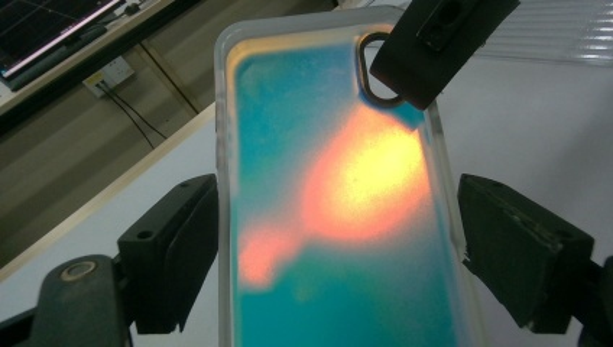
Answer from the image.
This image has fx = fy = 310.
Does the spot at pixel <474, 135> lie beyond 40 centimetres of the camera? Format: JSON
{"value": false}
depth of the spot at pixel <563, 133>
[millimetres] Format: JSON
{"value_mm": 177}
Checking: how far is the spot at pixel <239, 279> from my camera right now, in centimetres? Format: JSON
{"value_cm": 8.5}
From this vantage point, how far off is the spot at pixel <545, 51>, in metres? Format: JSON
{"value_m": 0.224}
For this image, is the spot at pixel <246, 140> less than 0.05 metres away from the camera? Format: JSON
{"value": false}
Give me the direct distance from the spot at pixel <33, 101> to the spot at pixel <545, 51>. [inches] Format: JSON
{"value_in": 57.5}
